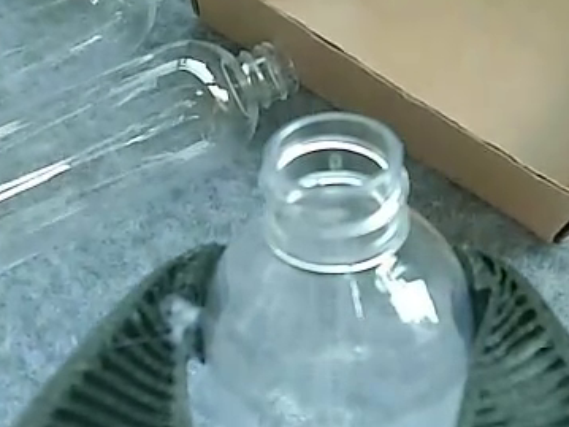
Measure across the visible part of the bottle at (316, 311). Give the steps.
Actual size ≈ 4.0 cm
Edges: (205, 311), (469, 311)
Size in pixels = 469 - 205 = 264 px
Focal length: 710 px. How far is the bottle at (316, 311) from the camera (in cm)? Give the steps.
Depth = focal length * actual size / size in pixels = 710 * 4.0 / 264 = 10.8 cm
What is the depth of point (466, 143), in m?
0.205
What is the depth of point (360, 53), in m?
0.256
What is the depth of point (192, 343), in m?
0.104
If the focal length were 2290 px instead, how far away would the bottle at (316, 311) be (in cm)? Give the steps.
Depth = focal length * actual size / size in pixels = 2290 * 4.0 / 264 = 34.7 cm
